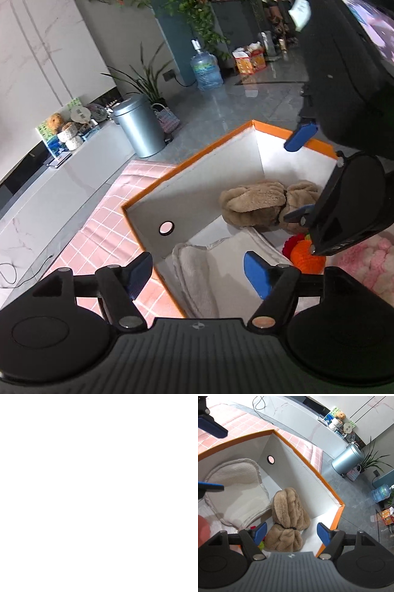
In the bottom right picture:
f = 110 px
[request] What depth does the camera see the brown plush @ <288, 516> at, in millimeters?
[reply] Its depth is about 192 mm.
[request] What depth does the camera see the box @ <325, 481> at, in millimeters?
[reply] Its depth is about 211 mm.
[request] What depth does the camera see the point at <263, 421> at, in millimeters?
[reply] Its depth is about 398 mm.
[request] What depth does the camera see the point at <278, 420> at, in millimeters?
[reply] Its depth is about 1214 mm.
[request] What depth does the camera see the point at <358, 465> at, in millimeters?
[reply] Its depth is about 1411 mm.
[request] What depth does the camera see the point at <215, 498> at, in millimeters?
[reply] Its depth is about 173 mm.
